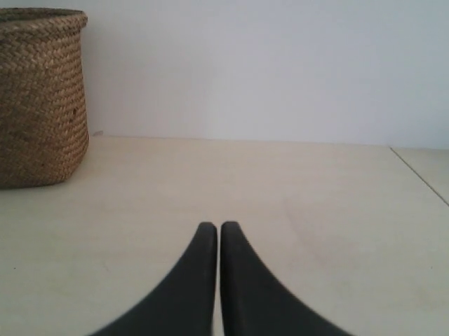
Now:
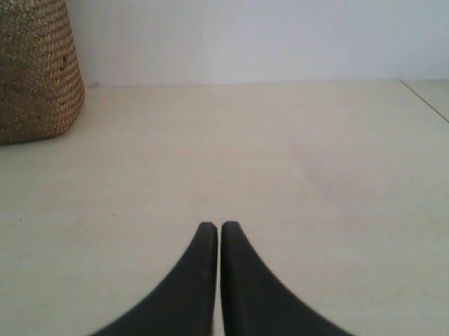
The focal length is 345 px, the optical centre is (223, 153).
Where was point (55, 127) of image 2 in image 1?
[57, 174]
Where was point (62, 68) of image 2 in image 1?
[71, 120]
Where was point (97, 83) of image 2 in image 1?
[101, 132]
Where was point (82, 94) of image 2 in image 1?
[86, 143]
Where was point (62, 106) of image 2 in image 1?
[66, 155]
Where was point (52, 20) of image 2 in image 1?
[67, 77]
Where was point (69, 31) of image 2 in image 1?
[81, 86]
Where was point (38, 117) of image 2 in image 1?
[43, 164]
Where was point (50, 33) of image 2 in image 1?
[64, 89]
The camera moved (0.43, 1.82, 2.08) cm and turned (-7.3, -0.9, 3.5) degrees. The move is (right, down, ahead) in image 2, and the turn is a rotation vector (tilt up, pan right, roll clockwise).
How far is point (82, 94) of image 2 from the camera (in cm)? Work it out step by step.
Same point in image 1: (86, 143)
Lens distortion: small
Corrected for the turn = (86, 143) rotated by (7.3, 0.9, -3.5) degrees = (89, 107)
Disparity in y = 107 - 94 = 13 px
Pixels from centre = 107 - 153 = -46 px
Depth = (focal length × move down - pixels from centre × move ahead) / disparity = (345 × 1.82 - (-46) × 2.08) / 13 = (627.9 - (-95.68)) / 13 = 723.58 / 13 = 55.7 cm
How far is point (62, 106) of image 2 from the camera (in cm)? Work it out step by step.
Same point in image 1: (66, 155)
Lens distortion: small
Corrected for the turn = (66, 155) rotated by (7.3, 0.9, -3.5) degrees = (71, 120)
Disparity in y = 120 - 106 = 14 px
Pixels from centre = 120 - 153 = -33 px
Depth = (focal length × move down - pixels from centre × move ahead) / disparity = (345 × 1.82 - (-33) × 2.08) / 14 = (627.9 - (-68.64)) / 14 = 696.54 / 14 = 49.8 cm
